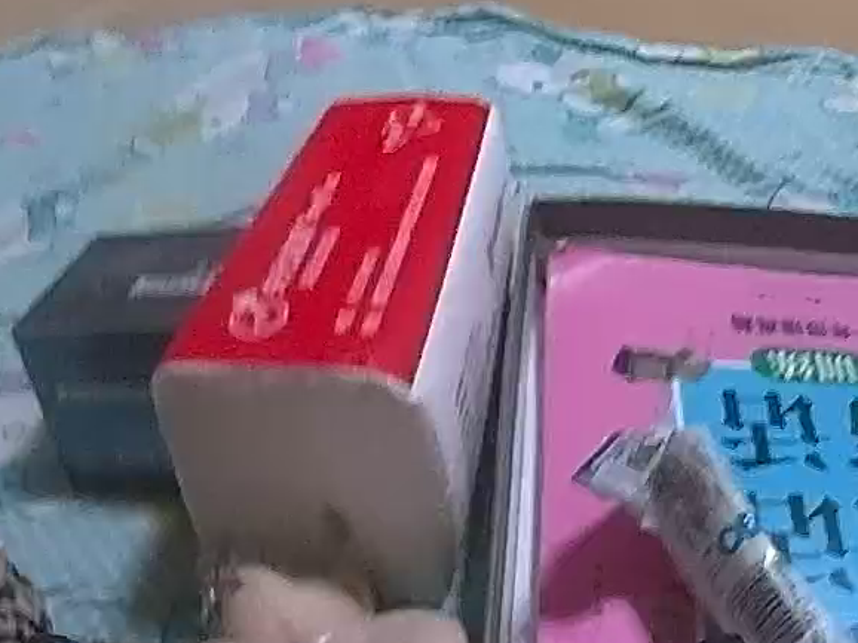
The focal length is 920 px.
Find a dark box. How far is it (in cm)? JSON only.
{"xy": [115, 363], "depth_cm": 28.7}
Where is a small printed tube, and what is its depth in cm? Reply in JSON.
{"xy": [735, 559], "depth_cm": 21.4}
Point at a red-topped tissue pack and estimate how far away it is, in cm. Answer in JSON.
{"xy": [351, 334], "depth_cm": 22.7}
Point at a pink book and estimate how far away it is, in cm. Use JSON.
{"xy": [840, 440], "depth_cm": 29.2}
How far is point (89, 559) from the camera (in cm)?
29.0
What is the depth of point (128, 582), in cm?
28.3
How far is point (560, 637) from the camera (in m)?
0.25
